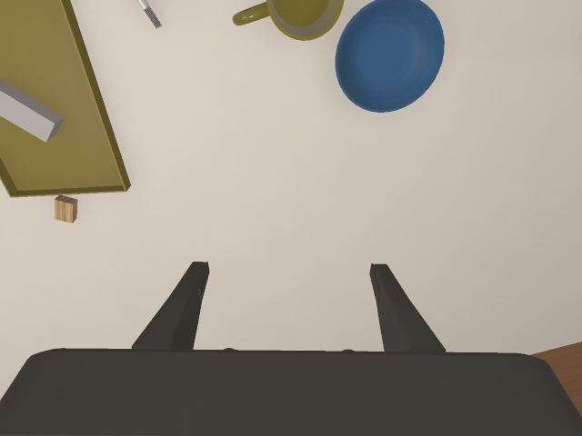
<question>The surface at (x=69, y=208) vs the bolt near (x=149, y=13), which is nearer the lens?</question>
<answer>the bolt near (x=149, y=13)</answer>
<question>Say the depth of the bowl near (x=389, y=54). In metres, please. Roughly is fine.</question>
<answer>about 0.40 metres</answer>
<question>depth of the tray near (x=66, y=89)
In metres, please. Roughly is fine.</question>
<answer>about 0.42 metres</answer>
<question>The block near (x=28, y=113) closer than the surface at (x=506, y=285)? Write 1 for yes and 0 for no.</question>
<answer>1</answer>
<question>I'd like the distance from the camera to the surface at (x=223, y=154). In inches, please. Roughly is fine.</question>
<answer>about 18 inches</answer>
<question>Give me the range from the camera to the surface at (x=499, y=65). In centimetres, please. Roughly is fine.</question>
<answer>about 42 centimetres</answer>
